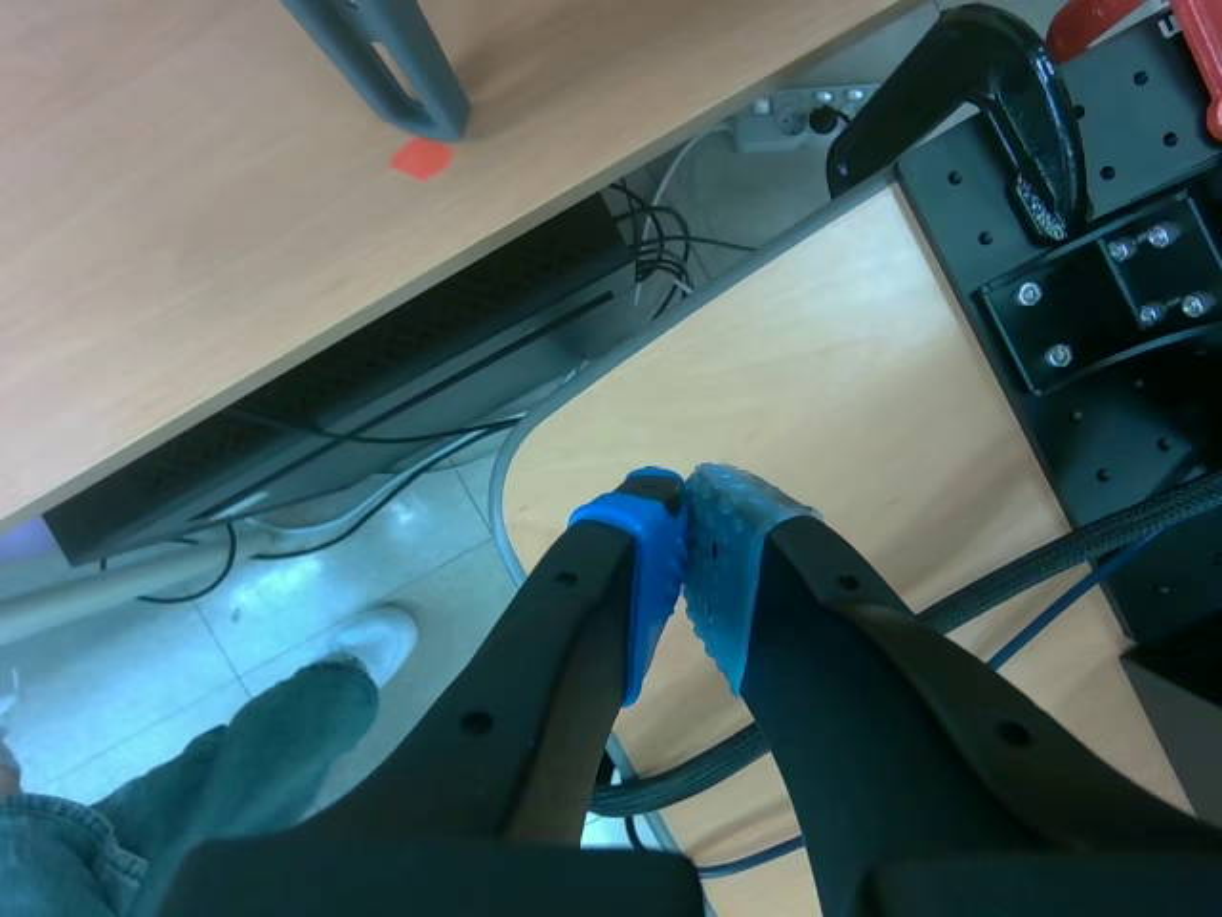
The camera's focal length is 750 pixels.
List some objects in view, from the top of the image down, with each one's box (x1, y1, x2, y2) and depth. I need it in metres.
1. black metal clamp: [827, 4, 1090, 243], 0.314 m
2. black metal plate: [897, 19, 1222, 642], 0.336 m
3. white power strip: [731, 84, 878, 153], 0.994 m
4. red square sticker: [391, 138, 453, 181], 0.354 m
5. black metal plate: [974, 191, 1222, 394], 0.320 m
6. white shoe: [325, 604, 418, 688], 1.022 m

